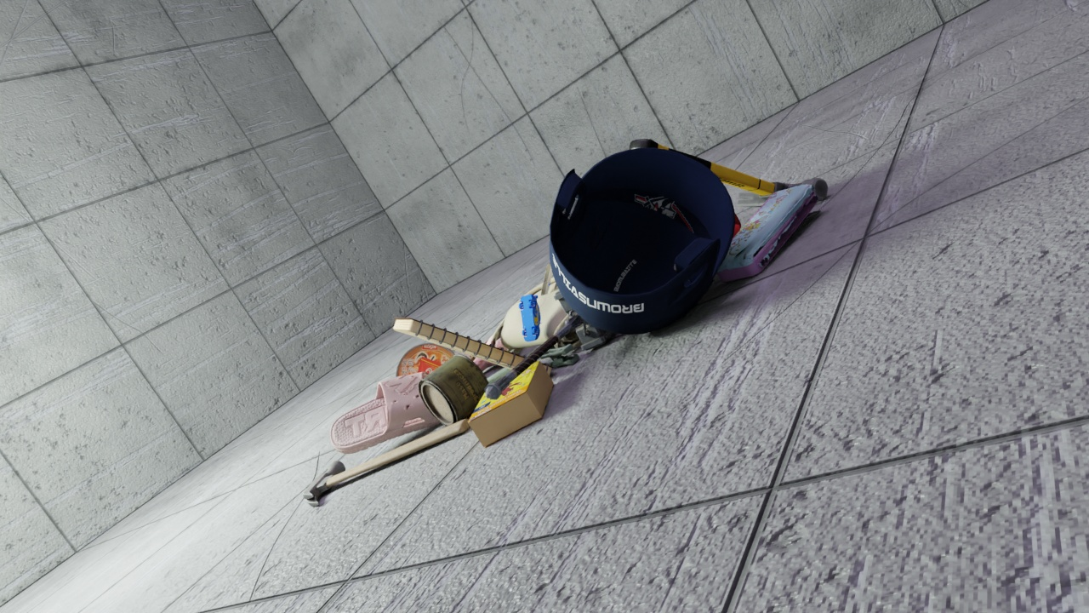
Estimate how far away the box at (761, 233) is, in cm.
111.2
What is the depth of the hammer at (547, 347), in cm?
104.9
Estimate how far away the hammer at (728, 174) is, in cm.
122.2
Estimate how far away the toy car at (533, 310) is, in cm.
125.1
